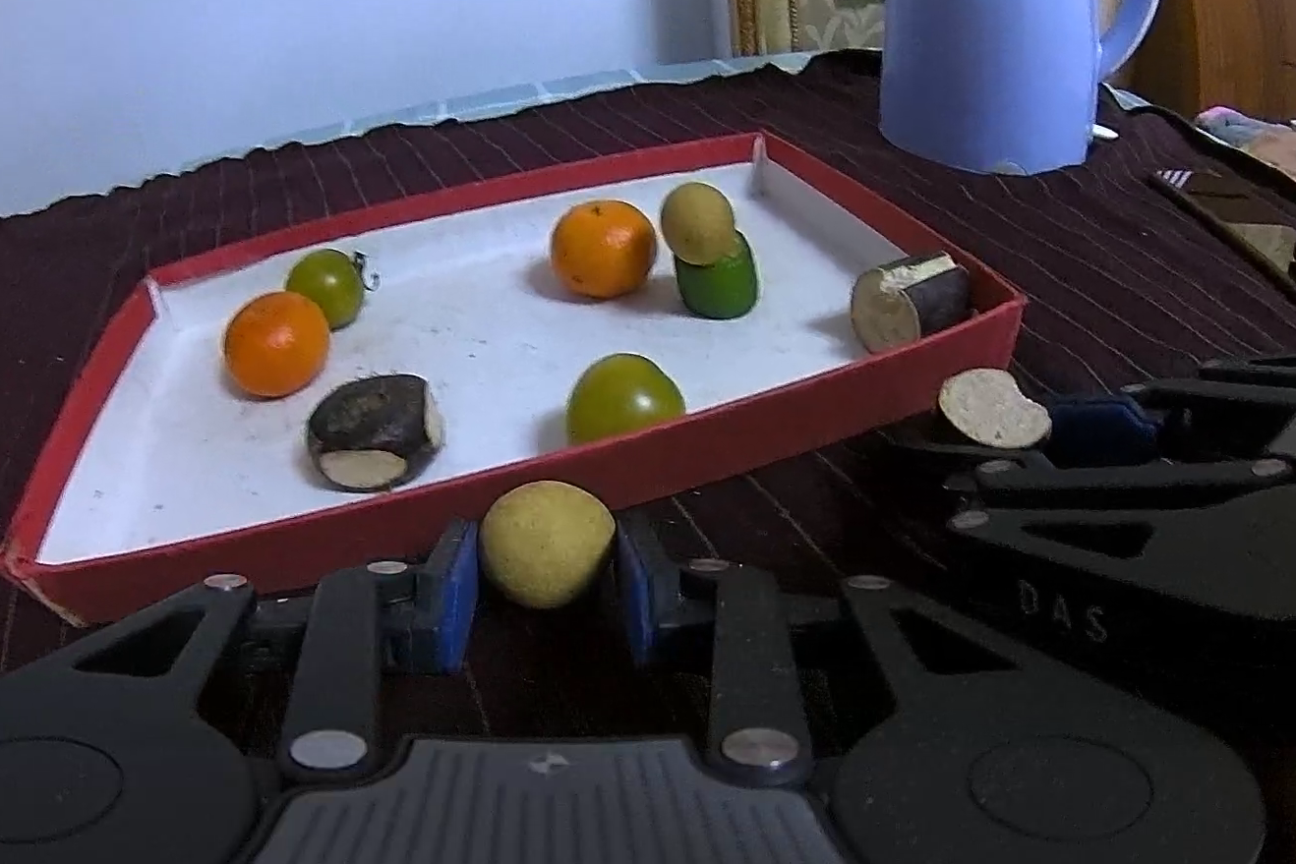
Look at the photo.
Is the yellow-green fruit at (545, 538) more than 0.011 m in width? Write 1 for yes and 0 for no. 1
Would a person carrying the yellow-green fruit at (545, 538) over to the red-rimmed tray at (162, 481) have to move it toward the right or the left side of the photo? left
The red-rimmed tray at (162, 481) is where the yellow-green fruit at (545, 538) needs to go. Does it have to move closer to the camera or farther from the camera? farther
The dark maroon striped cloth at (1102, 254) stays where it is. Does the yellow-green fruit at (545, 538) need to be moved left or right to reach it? right
